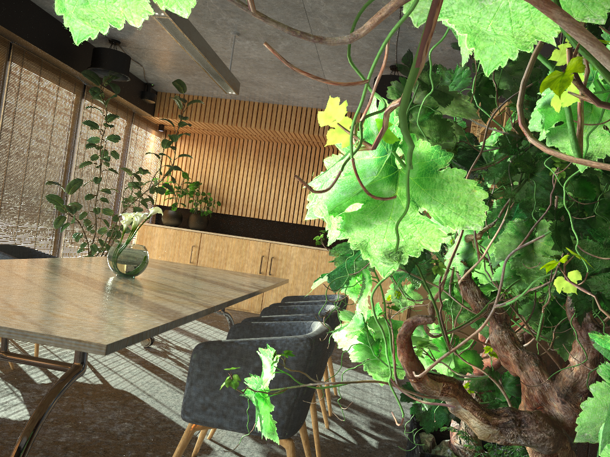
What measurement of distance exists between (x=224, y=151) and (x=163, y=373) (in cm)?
576

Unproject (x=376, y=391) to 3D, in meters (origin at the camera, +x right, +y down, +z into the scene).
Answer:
(0.70, 1.60, 5.17)

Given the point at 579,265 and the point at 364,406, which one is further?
the point at 364,406

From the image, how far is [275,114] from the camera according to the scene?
8.58 meters

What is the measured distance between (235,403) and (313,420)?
1.06m

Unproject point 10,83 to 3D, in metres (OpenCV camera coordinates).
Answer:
(-3.24, -1.60, 5.81)

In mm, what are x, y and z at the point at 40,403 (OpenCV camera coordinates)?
(-1166, 770, 2326)

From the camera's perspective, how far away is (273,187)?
382 inches

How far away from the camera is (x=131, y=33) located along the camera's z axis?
6200 millimetres

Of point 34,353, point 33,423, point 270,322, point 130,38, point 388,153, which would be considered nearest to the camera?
point 388,153

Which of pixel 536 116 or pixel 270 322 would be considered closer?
pixel 536 116

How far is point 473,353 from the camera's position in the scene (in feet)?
3.32

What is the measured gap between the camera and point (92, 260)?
4.72 metres

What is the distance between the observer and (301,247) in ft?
29.5

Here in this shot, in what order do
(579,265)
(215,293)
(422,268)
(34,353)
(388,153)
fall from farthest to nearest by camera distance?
(34,353)
(215,293)
(422,268)
(579,265)
(388,153)

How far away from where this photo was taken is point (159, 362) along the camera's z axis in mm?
5128

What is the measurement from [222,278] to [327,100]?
4067 mm

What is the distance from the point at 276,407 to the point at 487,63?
246cm

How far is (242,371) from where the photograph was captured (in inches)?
99.2

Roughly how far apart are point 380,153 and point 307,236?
374 inches

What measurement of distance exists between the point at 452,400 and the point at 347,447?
312 centimetres

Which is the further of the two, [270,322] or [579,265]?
[270,322]

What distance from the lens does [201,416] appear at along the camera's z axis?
8.39 ft
